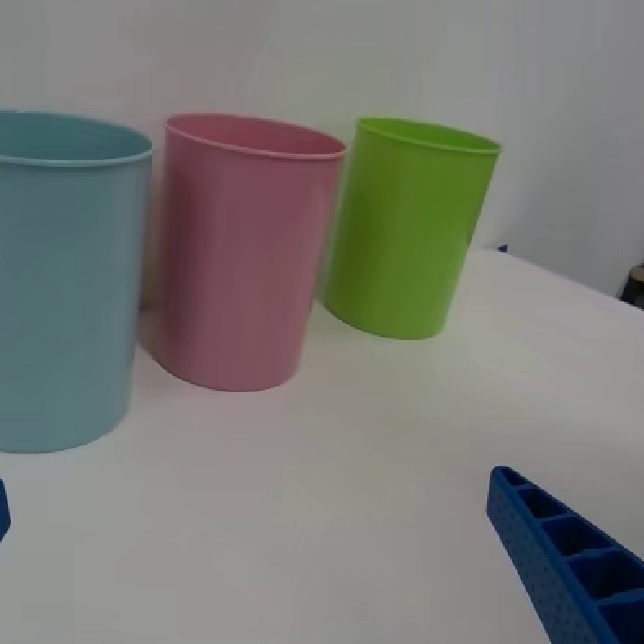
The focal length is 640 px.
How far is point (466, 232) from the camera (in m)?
0.71
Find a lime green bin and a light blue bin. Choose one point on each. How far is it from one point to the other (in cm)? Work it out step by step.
Lime green bin: pixel (407, 218), depth ≈ 68.5 cm
Light blue bin: pixel (35, 259), depth ≈ 41.5 cm
Difference across the image ≈ 31.2 cm
Depth difference = 68.5 - 41.5 = 27.0 cm
Total distance = sqrt(difference across the image^2 + depth difference^2) = sqrt(31.2^2 + 27.0^2) = 41.3 cm
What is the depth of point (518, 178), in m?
1.04
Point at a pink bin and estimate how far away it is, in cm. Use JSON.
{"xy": [241, 239], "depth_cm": 53.3}
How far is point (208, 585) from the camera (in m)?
0.40
